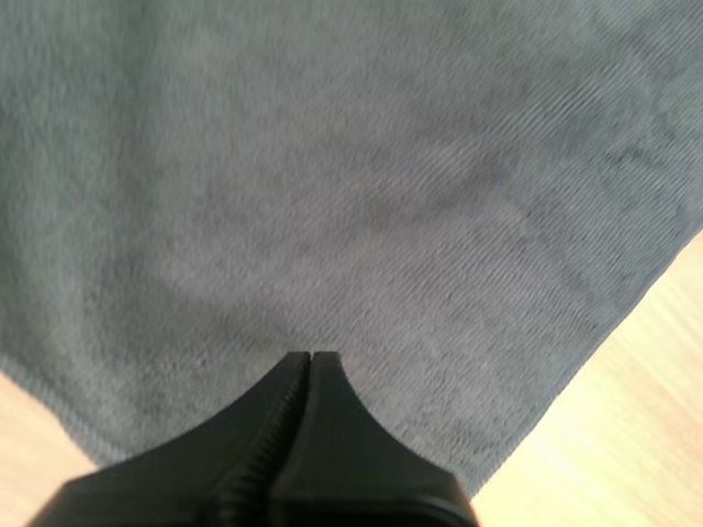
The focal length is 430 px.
The distance between the lens and the towel at <352, 186> is 15.9 cm.
In camera coordinates, point <682, 470> has a depth of 20.6 cm.
The scene depth at point <189, 210> is 14.4 cm.
